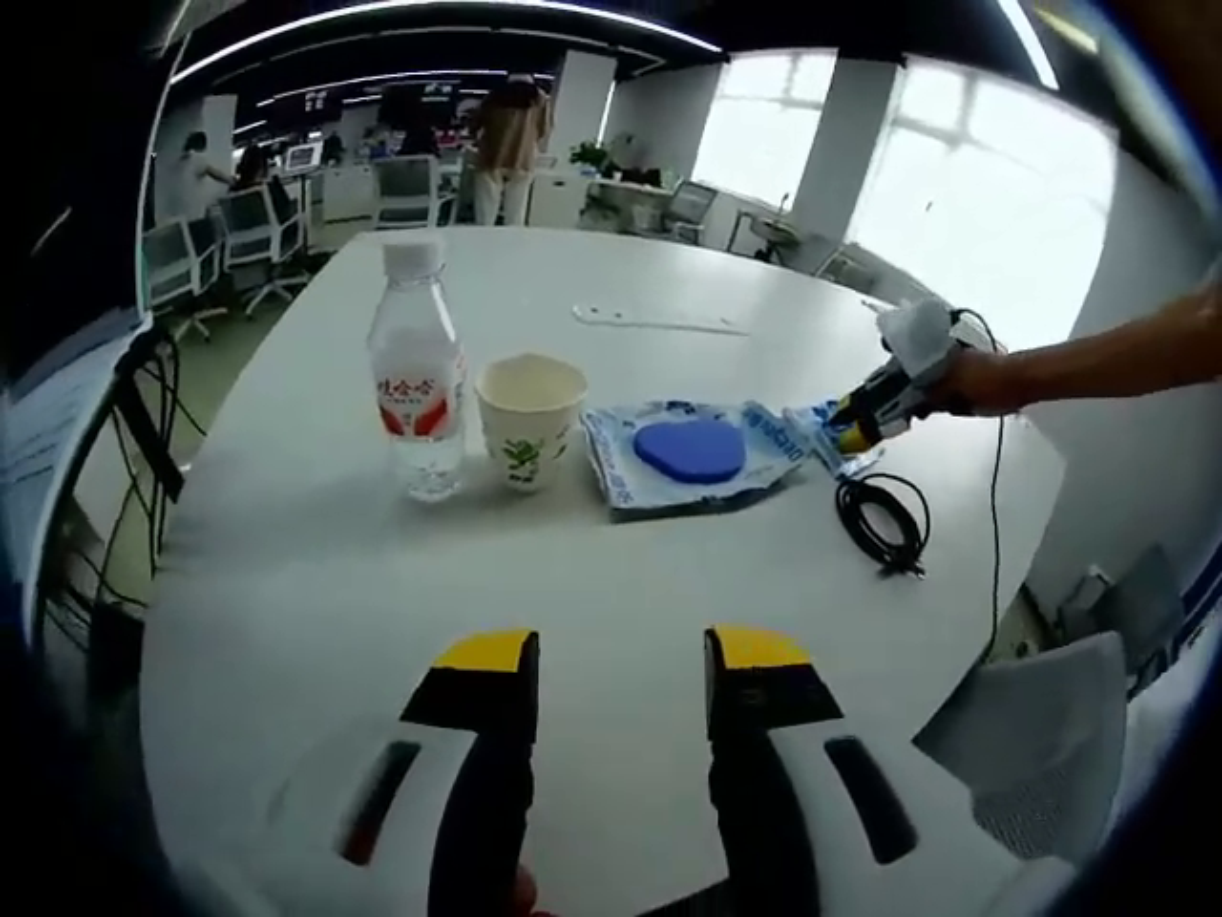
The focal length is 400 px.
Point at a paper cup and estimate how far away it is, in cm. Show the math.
Pixel: (527, 392)
Edges: (500, 476), (542, 355)
Span in the image = √((542 − 500)² + (476 − 355)²) = 128 px
Real span ≈ 8.9 cm
Depth = focal length × real span ÷ span in the image = 400 × 8.9 ÷ 128 = 27.8 cm
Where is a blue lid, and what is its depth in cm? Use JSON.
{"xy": [694, 449], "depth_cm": 34.1}
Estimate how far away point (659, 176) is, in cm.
311.9
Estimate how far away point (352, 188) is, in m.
3.180
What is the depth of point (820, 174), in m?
2.268
